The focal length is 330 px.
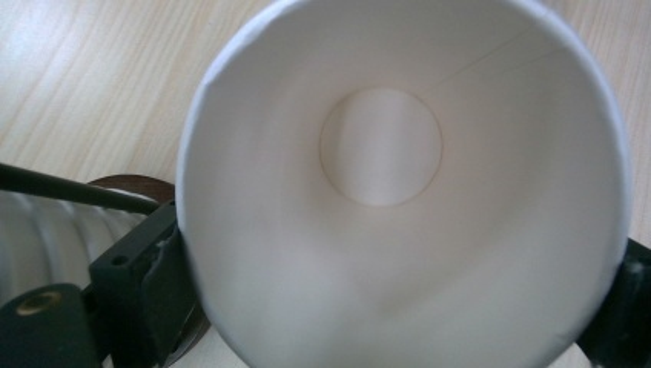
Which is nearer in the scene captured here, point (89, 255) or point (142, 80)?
point (89, 255)

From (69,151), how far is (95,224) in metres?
0.117

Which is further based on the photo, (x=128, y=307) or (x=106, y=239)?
(x=106, y=239)

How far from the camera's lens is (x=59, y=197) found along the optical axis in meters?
0.097

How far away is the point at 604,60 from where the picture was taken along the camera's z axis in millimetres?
200

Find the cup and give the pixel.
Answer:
(399, 184)

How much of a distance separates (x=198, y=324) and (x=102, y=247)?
0.079 meters

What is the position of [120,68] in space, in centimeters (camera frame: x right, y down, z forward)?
(-12.7, -7.2, 20.6)

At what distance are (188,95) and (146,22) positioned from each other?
0.060 meters

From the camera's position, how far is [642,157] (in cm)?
18.7

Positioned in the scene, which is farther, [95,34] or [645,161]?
[95,34]

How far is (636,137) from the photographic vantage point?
0.623 ft

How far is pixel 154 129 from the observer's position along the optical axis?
19.8cm

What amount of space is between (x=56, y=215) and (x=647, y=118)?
11.35 inches

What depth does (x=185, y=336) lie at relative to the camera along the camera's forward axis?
0.165m

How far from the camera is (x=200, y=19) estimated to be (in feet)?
0.692

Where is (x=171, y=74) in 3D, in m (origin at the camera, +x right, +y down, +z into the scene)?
(-0.094, -0.067, 0.204)

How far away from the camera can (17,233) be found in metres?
0.084
